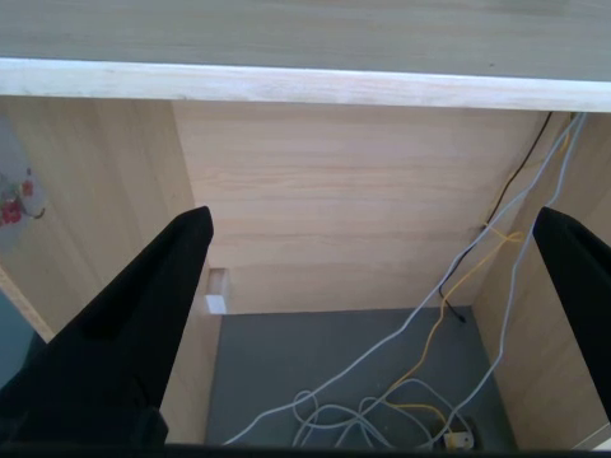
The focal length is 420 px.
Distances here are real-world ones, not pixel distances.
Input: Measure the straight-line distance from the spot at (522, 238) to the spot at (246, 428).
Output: 0.860 m.
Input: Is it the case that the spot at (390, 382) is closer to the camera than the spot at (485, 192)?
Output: No.
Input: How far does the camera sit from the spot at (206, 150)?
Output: 0.884 m.
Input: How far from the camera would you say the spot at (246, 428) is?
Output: 1.090 m.
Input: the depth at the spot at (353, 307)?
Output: 1.302 m.
